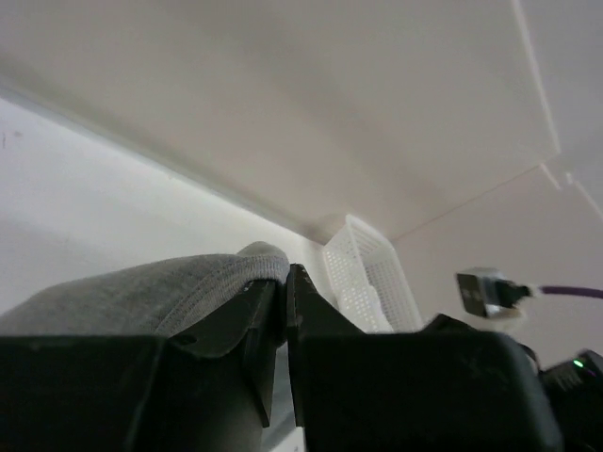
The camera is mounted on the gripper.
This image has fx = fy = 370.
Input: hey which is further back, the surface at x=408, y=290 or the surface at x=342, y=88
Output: The surface at x=408, y=290
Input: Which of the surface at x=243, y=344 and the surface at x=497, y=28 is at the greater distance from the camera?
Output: The surface at x=497, y=28
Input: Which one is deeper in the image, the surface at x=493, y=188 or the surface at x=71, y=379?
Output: The surface at x=493, y=188
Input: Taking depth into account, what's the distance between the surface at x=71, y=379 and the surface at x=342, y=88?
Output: Approximately 23.3 inches
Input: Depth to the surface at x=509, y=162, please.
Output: Approximately 31.8 inches
